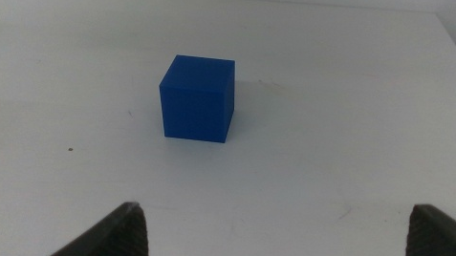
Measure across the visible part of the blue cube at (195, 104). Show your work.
Real size ≈ 7.0 cm
Opposite edges: (192, 138), (200, 58)
Size in pixels = √((200 − 192)² + (138 − 58)²) = 80 px
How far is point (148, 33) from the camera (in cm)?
51.8
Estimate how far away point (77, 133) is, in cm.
36.4
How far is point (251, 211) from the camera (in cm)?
31.0
